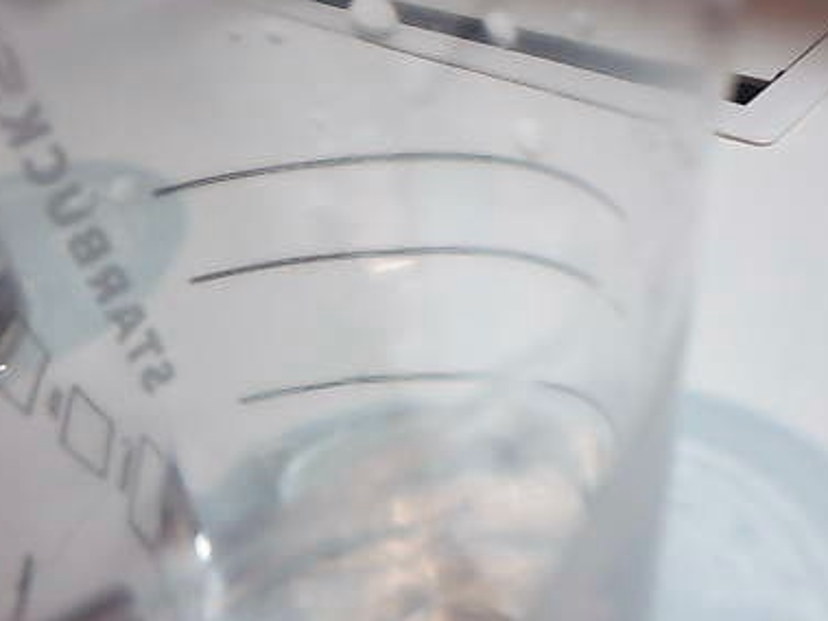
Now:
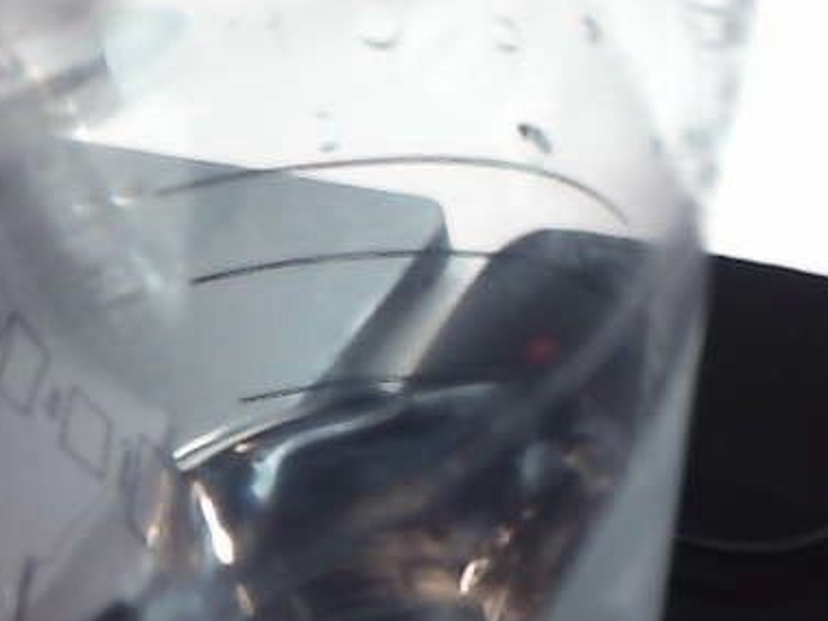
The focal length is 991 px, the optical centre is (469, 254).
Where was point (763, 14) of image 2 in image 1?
out of view
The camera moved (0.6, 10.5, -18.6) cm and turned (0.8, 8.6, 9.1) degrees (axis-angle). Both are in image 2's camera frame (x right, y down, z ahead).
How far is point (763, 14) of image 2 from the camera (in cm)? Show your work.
Same point in image 1: out of view, so can't triangulate
Estimated depth ~ 34.8 cm
